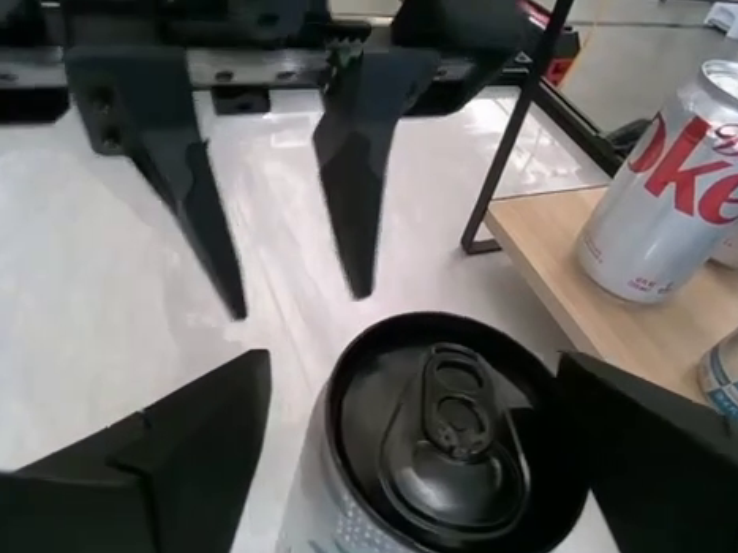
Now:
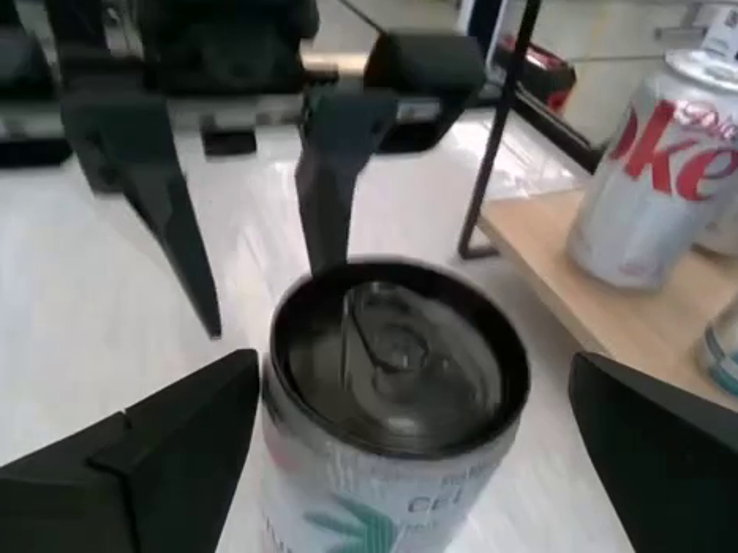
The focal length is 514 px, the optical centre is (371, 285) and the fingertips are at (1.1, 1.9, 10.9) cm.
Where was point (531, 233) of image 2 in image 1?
[538, 233]
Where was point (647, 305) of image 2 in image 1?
[651, 317]
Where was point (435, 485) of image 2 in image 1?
out of view
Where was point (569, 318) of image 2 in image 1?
[573, 329]
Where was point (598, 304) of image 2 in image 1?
[601, 312]
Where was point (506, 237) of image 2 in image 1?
[512, 237]
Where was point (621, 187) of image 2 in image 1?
[640, 200]
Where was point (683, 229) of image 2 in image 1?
[699, 249]
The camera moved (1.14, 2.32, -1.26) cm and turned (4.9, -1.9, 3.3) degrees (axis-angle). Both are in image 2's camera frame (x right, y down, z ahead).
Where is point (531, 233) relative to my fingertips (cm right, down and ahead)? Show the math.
Same point in image 1: (538, 233)
Lens distortion: small
With the camera's turn undone = (538, 233) rotated by (-4.9, 1.9, -3.3) degrees = (554, 267)
Shift in y = 267 - 233 = 34 px
Pixels from centre = 267 - 285 = -18 px
Depth = (focal length * move down - pixels from centre * move ahead) / shift = (514 * 2.32 - (-18) * (-1.26)) / 34 = (1192.48 - 22.68) / 34 = 1169.8 / 34 = 34.4 cm
Right of the camera = (x - centre x) * depth / focal length = (531 - 371) * 34.4 / 514 = 10.7 cm
Down from the camera = (y - centre y) * depth / focal length = (233 - 285) * 34.4 / 514 = -3.5 cm
Offset = (right, down, depth) - fingertips = (10.7, -3.5, 34.4) - (1.1, 1.9, 10.9) = (9.6, -5.4, 23.5) cm
Would the fingertips close on that exact spot? no
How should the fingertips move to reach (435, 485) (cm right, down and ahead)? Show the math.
Same point in image 1: out of view, so can't triangulate
Depth by eye: about 9.3 cm
Right of the camera = (x - centre x) * depth / focal length = (435 - 371) * 9.3 / 514 = 1.2 cm
Down from the camera = (y - centre y) * depth / focal length = (485 - 285) * 9.3 / 514 = 3.6 cm
Offset = (right, down, depth) - fingertips = (1.2, 3.6, 9.3) - (1.1, 1.9, 10.9) = (0.1, 1.7, -1.6) cm
Would the fingertips close on that exact spot? maybe
